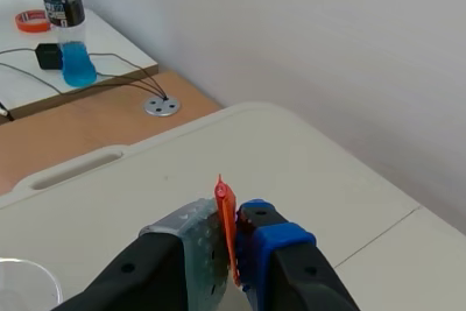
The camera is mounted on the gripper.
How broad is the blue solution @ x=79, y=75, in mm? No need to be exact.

56

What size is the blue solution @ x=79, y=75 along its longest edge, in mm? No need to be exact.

89

